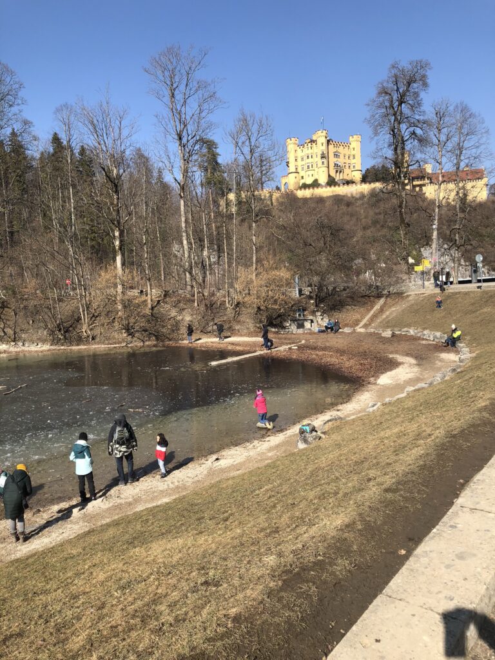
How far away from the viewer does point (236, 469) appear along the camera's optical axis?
10.8m

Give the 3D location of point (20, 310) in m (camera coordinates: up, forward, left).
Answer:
(1.90, 40.16, 22.66)

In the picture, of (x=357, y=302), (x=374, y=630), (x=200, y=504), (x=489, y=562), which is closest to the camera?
(x=374, y=630)

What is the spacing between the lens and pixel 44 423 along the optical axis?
1611 centimetres

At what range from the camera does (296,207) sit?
223 ft

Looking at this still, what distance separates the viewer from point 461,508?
5438 millimetres

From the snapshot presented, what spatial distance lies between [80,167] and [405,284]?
133 ft

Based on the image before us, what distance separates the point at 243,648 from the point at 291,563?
1.28 meters

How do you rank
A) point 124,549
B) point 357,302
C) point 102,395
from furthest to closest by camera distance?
point 357,302, point 102,395, point 124,549

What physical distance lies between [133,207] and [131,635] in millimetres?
44837

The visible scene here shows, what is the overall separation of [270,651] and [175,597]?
1.38 meters

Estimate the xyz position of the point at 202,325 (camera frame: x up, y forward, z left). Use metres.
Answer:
(0.47, 39.28, 4.44)

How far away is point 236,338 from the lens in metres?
35.5

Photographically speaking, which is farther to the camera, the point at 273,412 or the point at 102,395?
the point at 102,395

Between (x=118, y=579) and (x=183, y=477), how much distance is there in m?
5.77

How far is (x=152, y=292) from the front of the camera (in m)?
43.8

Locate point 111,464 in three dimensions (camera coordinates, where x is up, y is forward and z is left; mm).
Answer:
(-4107, 12273, 4147)

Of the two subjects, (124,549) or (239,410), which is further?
(239,410)

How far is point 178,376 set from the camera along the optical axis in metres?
23.3

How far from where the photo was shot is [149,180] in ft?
157

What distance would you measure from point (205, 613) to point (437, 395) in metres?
10.3

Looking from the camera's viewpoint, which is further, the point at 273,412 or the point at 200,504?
the point at 273,412

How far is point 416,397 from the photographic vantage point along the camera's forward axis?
1298 centimetres
